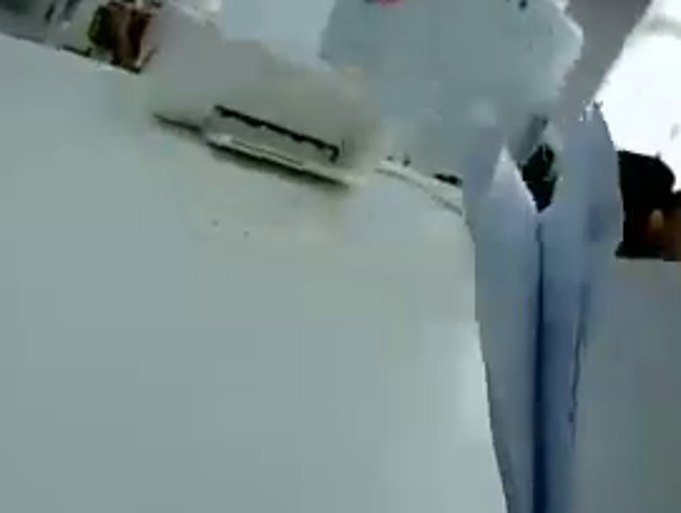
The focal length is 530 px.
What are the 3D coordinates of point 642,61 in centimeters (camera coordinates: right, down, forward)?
(168.6, -120.5, 262.1)

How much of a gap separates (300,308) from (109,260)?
14.8 centimetres

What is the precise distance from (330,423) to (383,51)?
106.4 centimetres

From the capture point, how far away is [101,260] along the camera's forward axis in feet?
1.100

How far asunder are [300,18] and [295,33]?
0.115ft

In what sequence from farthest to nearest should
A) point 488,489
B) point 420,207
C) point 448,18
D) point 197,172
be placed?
point 448,18 → point 420,207 → point 197,172 → point 488,489

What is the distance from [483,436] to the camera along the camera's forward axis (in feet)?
1.067

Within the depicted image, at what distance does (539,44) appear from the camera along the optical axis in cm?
139.1

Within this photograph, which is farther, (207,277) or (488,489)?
(207,277)

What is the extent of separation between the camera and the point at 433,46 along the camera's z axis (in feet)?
4.060

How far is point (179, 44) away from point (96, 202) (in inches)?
13.07

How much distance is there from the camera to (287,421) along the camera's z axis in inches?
10.72

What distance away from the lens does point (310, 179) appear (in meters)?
0.769

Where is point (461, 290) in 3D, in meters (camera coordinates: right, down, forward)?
(0.139, 0.039, 0.600)

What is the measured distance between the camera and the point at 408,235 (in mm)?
731

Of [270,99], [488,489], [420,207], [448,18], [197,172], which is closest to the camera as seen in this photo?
[488,489]

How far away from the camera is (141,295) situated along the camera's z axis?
321 mm

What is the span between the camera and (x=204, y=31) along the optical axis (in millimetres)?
646

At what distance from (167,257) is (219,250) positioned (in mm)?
59

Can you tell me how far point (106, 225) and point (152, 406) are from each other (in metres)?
0.190

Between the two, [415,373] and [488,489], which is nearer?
[488,489]

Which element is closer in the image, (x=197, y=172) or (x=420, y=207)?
(x=197, y=172)

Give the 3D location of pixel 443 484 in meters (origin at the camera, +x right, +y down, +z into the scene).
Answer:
(0.049, 0.122, 0.264)
